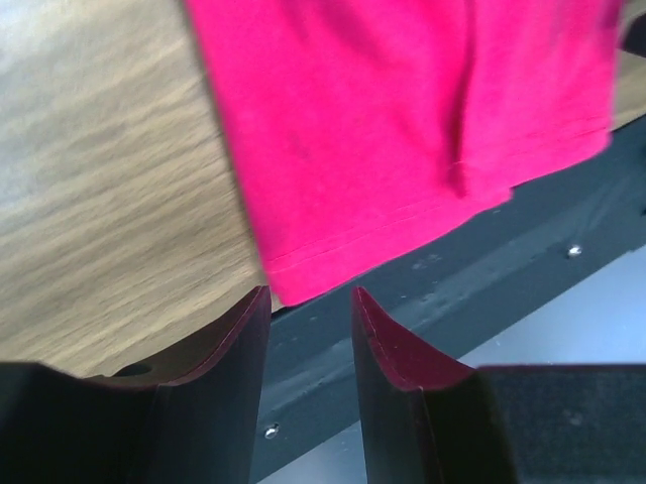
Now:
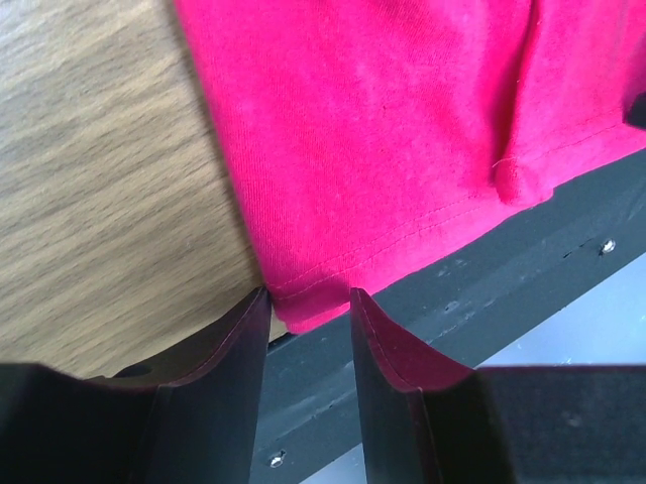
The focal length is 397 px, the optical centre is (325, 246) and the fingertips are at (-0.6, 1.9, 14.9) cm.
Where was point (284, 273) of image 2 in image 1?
[277, 250]
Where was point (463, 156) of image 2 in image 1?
[425, 161]
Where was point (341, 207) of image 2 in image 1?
[324, 198]
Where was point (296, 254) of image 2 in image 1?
[287, 235]
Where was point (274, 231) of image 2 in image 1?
[269, 215]
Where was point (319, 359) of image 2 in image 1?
[310, 337]
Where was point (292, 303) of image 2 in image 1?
[284, 277]
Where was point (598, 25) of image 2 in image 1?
[531, 57]
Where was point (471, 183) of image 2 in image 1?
[434, 183]
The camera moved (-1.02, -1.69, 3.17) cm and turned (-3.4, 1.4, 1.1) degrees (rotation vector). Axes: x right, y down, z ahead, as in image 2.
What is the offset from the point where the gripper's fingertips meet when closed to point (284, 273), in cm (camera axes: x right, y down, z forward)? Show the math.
Match in image 1: (277, 250)
Lens distortion: small
Without the rotation = (277, 250) rotated by (3.4, -1.4, -1.1) degrees = (267, 227)
Parallax in y = 227 - 273 = -46 px
Pixels from centre = 227 - 246 = -19 px
Depth = (focal length · move down - pixels from centre · move ahead) / parallax = (397 · (-1.69) - (-19) · 3.17) / (-46) = (-670.93 - (-60.23)) / (-46) = -610.7 / (-46) = 13.3 cm
Right of the camera = (x - centre x) · depth / focal length = (284 - 325) · 13.3 / 397 = -1.4 cm
Down from the camera = (y - centre y) · depth / focal length = (273 - 246) · 13.3 / 397 = 0.9 cm
Offset = (right, down, depth) - fingertips = (-1.4, 0.9, 13.3) - (-0.6, 1.9, 14.9) = (-0.8, -1.0, -1.6) cm
Is that point where the fingertips would close? no
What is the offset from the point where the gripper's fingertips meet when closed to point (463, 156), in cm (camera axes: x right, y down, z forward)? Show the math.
Match in image 1: (425, 161)
Lens distortion: small
Without the rotation = (425, 161) rotated by (3.4, -1.4, -1.1) degrees = (414, 135)
Parallax in x = 414 - 463 = -49 px
Pixels from centre = 414 - 325 = 89 px
Depth = (focal length · move right - pixels from centre · move ahead) / parallax = (397 · (-1.02) - 89 · 3.17) / (-49) = (-404.94 - 282.13) / (-49) = -687.07 / (-49) = 14.0 cm
Right of the camera = (x - centre x) · depth / focal length = (463 - 325) · 14.0 / 397 = 4.9 cm
Down from the camera = (y - centre y) · depth / focal length = (156 - 246) · 14.0 / 397 = -3.2 cm
Offset = (right, down, depth) - fingertips = (4.9, -3.2, 14.0) - (-0.6, 1.9, 14.9) = (5.5, -5.1, -0.9) cm
Is that point where the fingertips would close? no
